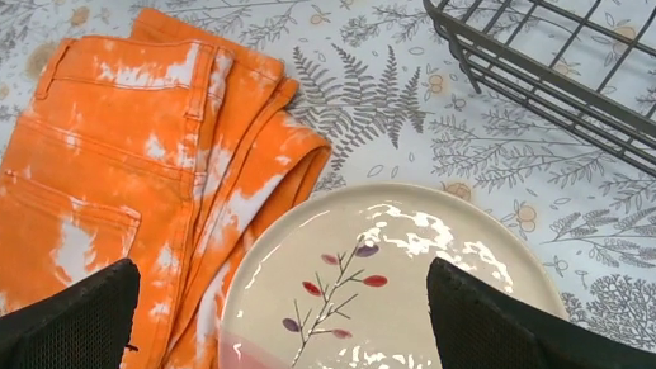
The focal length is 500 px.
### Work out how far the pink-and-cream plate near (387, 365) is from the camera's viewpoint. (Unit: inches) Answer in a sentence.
Along the camera's viewing axis, the pink-and-cream plate is 12.2 in out.

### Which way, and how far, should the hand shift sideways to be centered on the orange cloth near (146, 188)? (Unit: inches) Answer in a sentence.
The lateral shift required before the jaws line up with the orange cloth is 3.9 in left.

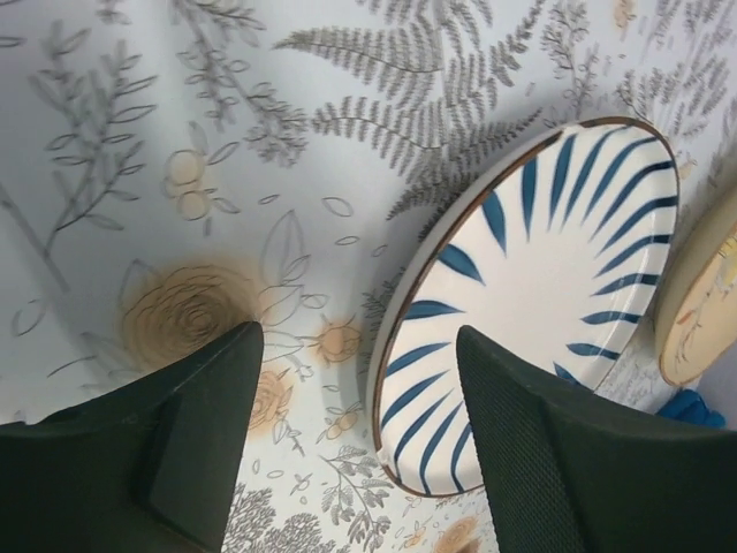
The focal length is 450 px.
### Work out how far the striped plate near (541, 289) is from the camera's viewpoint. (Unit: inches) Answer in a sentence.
Along the camera's viewing axis, the striped plate is 8.9 in out.

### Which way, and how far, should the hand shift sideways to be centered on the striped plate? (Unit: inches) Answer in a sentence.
The lateral shift required before the jaws line up with the striped plate is 3.7 in right.

